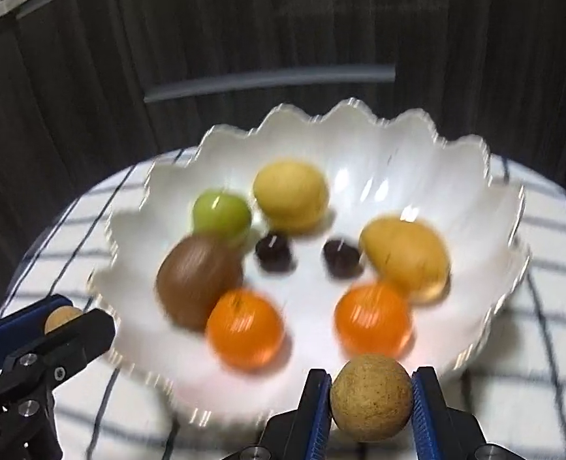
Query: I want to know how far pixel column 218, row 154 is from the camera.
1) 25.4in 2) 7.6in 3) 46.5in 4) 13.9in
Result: 4)
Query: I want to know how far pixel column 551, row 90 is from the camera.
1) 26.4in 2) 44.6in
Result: 1)
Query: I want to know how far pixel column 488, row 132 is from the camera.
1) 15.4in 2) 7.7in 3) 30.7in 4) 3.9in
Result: 3)
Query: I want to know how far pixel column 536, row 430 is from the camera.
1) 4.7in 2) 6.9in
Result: 2)
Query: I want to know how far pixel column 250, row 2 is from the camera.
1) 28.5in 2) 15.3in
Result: 1)
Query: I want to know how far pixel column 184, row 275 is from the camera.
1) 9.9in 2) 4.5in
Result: 1)
